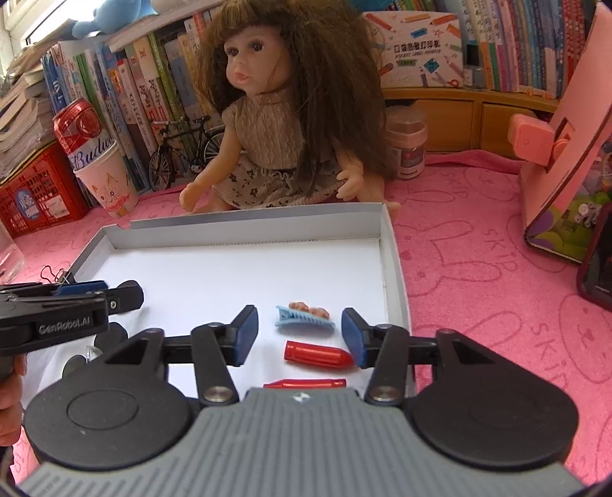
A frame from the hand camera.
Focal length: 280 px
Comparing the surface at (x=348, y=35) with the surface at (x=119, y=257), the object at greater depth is the surface at (x=119, y=257).
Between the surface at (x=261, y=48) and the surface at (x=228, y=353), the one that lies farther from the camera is the surface at (x=261, y=48).
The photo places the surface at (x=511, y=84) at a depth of 262 millimeters.
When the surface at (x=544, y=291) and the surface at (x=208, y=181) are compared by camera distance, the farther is the surface at (x=208, y=181).
